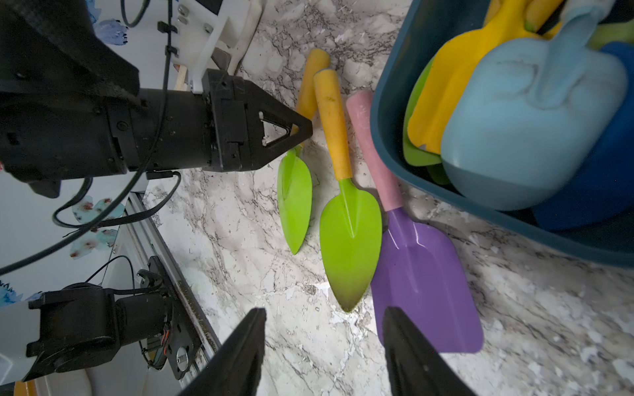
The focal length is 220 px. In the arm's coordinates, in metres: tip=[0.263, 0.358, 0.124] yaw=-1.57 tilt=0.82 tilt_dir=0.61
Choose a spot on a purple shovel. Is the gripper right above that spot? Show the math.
Purple shovel: at (422, 280)
Where the gripper would land: (388, 283)
Offset right in the image ~ 0.026 m
Offset up in the image ~ 0.003 m
Image right, in the arm's axes = (cos(yaw), sin(yaw)) = (cos(-1.57), sin(-1.57)) = (0.001, -1.000)
Image up, in the arm's axes = (-sin(yaw), cos(yaw)) = (1.000, 0.001)
Move = offset right * image right + offset up * image up = 0.026 * (0.001, -1.000) + 0.003 * (1.000, 0.001) = (0.003, -0.026) m
Goal = tip + move = (0.263, 0.358) + (0.003, -0.026) = (0.266, 0.332) m
Length of the move = sqrt(0.003**2 + (-0.026)**2) = 0.026 m
Lined up (within 0.02 m)? 0.026 >= 0.02, so no
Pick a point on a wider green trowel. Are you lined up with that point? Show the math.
Wider green trowel: at (349, 240)
Where the gripper would land: (388, 283)
Offset right in the image ~ -0.037 m
Offset up in the image ~ 0.033 m
Image right, in the arm's axes = (cos(yaw), sin(yaw)) = (cos(-1.57), sin(-1.57)) = (0.001, -1.000)
Image up, in the arm's axes = (-sin(yaw), cos(yaw)) = (1.000, 0.001)
Move = offset right * image right + offset up * image up = -0.037 * (0.001, -1.000) + 0.033 * (1.000, 0.001) = (0.033, 0.037) m
Goal = tip + move = (0.263, 0.358) + (0.033, 0.037) = (0.296, 0.395) m
Length of the move = sqrt(0.033**2 + 0.037**2) = 0.050 m
Lined up (within 0.02 m)? 0.050 >= 0.02, so no
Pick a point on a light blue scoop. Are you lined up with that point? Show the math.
Light blue scoop: at (535, 113)
Where the gripper would land: (388, 283)
Offset right in the image ~ 0.094 m
Offset up in the image ~ 0.095 m
Image right, in the arm's axes = (cos(yaw), sin(yaw)) = (cos(-1.57), sin(-1.57)) = (0.001, -1.000)
Image up, in the arm's axes = (-sin(yaw), cos(yaw)) = (1.000, 0.001)
Move = offset right * image right + offset up * image up = 0.094 * (0.001, -1.000) + 0.095 * (1.000, 0.001) = (0.095, -0.094) m
Goal = tip + move = (0.263, 0.358) + (0.095, -0.094) = (0.358, 0.264) m
Length of the move = sqrt(0.095**2 + (-0.094)**2) = 0.134 m
Lined up (within 0.02 m)? 0.134 >= 0.02, so no
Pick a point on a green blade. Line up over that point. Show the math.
Green blade: at (416, 150)
Where the gripper would land: (388, 283)
Offset right in the image ~ 0.034 m
Offset up in the image ~ 0.091 m
Image right, in the arm's axes = (cos(yaw), sin(yaw)) = (cos(-1.57), sin(-1.57)) = (0.001, -1.000)
Image up, in the arm's axes = (-sin(yaw), cos(yaw)) = (1.000, 0.001)
Move = offset right * image right + offset up * image up = 0.034 * (0.001, -1.000) + 0.091 * (1.000, 0.001) = (0.091, -0.034) m
Goal = tip + move = (0.263, 0.358) + (0.091, -0.034) = (0.354, 0.324) m
Length of the move = sqrt(0.091**2 + (-0.034)**2) = 0.097 m
Lined up to begin with (within 0.02 m)? 0.097 >= 0.02, so no
